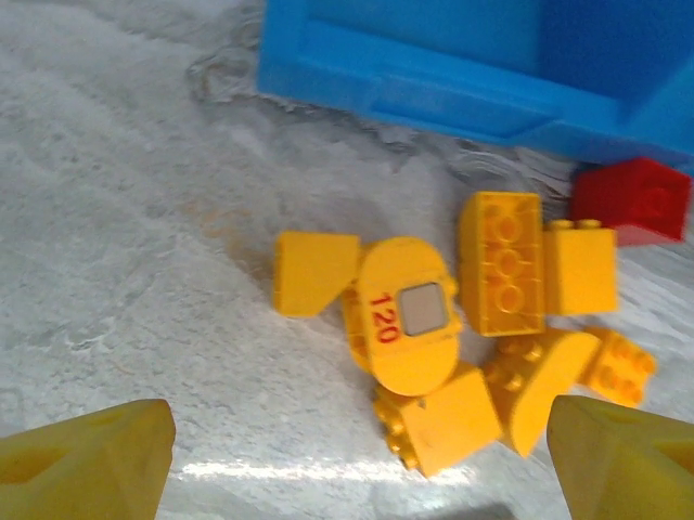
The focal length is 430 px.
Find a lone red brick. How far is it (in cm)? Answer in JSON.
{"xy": [632, 200], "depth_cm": 18.9}
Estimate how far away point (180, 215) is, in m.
0.18
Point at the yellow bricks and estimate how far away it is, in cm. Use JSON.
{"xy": [501, 275], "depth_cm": 19.1}
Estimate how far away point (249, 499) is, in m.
0.18
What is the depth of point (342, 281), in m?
0.16
